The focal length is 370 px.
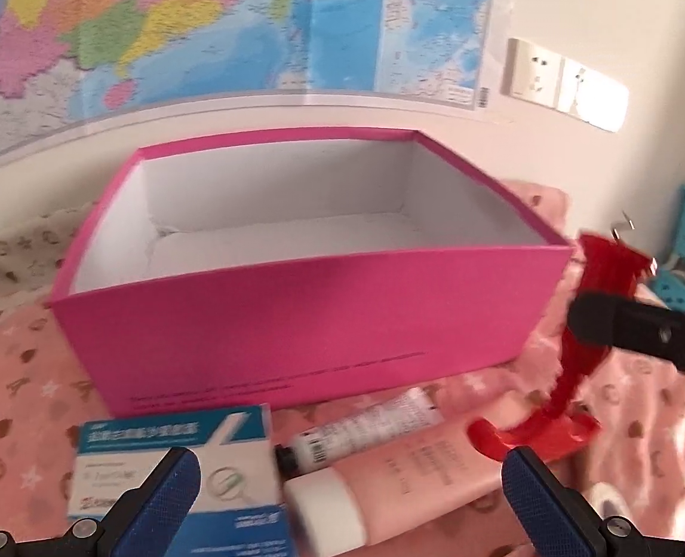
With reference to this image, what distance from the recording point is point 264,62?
0.333 meters

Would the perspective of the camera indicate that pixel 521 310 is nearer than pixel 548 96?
Yes

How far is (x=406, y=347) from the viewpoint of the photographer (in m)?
0.208

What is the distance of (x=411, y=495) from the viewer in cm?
14.4

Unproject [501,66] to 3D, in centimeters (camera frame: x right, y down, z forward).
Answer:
(19.7, -28.2, 38.5)

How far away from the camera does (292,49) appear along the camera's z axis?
0.332 m

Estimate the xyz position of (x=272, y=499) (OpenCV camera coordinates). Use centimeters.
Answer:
(-3.4, 10.1, 14.6)

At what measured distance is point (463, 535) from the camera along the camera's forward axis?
148 mm

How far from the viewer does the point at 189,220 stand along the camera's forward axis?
367mm

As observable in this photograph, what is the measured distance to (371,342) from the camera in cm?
19.6

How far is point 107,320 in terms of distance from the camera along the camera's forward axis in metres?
0.139

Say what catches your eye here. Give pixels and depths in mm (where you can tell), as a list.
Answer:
- pink tube (398, 486): 147 mm
- small dark-capped tube (362, 426): 187 mm
- open pink box (326, 312): 174 mm
- blue-and-white carton (228, 543): 121 mm
- wall map (171, 14)

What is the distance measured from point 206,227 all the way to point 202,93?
0.148m

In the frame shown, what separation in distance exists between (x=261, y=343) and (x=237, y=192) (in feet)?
0.780

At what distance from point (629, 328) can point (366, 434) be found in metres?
0.140

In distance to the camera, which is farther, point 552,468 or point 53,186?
point 53,186

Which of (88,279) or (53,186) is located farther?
(53,186)

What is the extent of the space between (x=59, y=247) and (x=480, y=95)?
1.747 ft
